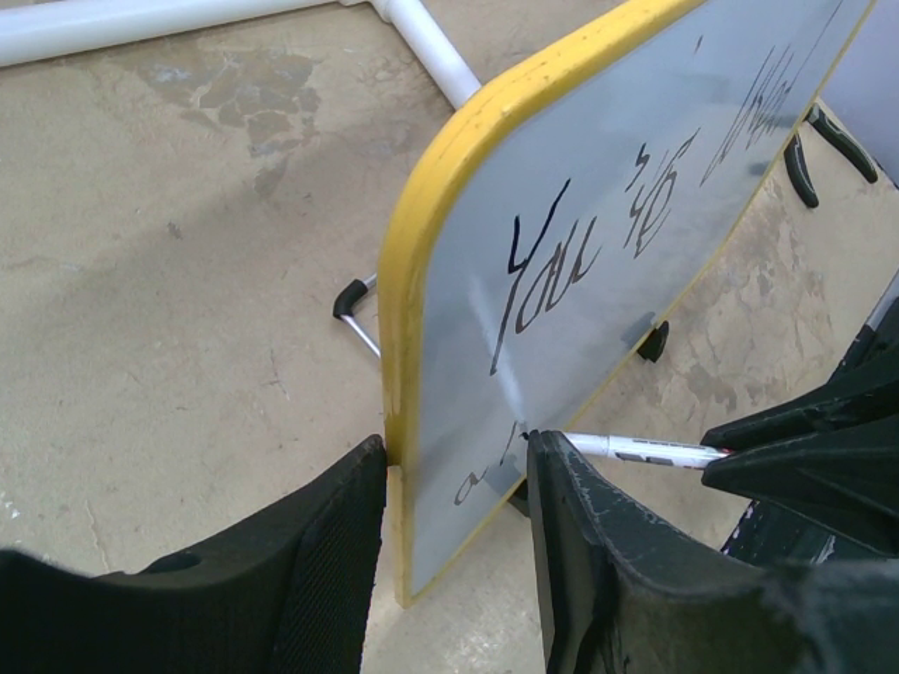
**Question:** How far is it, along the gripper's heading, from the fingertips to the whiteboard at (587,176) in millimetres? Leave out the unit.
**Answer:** 29

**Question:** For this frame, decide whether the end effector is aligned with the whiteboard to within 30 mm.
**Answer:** no

